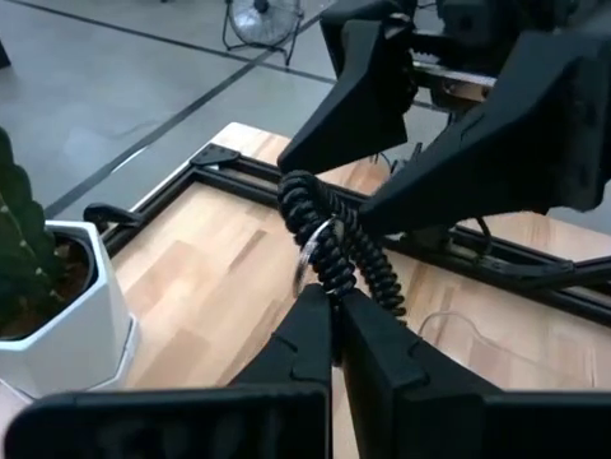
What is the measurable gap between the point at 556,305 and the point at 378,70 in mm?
464

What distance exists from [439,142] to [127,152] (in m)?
2.294

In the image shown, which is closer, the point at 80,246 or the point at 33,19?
the point at 80,246

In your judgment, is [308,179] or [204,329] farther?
[204,329]

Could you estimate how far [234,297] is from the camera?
49.7 centimetres

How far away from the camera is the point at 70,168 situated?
204.6 cm

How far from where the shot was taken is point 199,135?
2320 mm

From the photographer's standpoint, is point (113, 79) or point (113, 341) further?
point (113, 79)

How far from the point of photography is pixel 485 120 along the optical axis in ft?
0.408

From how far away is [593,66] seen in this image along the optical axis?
10.9 cm

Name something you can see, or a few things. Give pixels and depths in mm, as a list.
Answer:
- black coiled spring keychain (329, 242): 106 mm

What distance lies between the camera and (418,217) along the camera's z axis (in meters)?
0.133

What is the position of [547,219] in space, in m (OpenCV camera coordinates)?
(0.367, -0.014, 0.623)

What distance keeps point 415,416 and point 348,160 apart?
0.467ft

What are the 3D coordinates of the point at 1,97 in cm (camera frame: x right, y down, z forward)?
(-185.8, -80.6, 248.1)

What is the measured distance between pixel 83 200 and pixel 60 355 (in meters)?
1.791

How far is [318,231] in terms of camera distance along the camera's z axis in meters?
0.107

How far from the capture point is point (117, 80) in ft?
8.910
